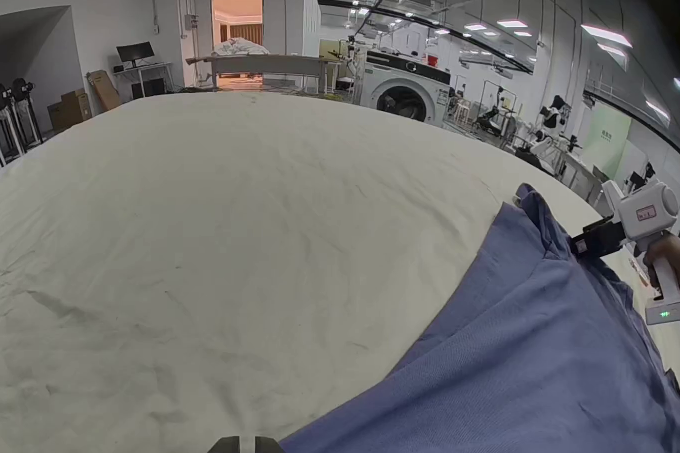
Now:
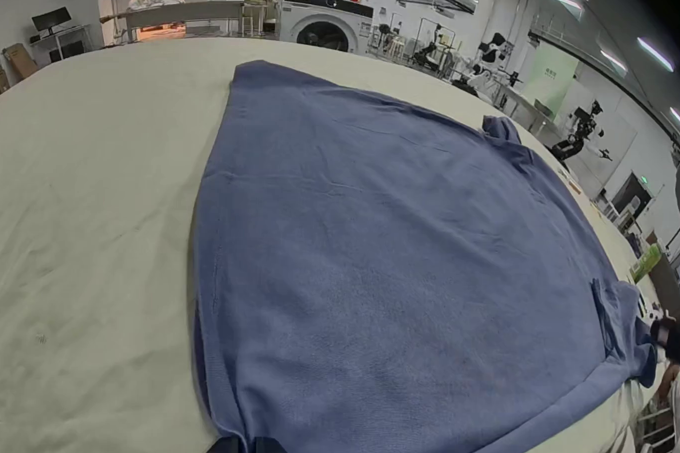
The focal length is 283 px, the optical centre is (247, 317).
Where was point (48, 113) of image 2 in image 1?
[144, 163]
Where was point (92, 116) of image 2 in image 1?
[206, 185]
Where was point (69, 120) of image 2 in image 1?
[175, 182]
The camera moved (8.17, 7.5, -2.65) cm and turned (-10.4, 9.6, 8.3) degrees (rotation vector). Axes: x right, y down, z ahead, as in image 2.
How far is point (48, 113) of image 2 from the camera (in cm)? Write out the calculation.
In image 1: (144, 163)
Lens distortion: too large to triangulate
Depth ≈ 27.2 cm
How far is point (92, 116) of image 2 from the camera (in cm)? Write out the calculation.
In image 1: (206, 185)
Lens distortion: too large to triangulate
Depth ≈ 25.1 cm
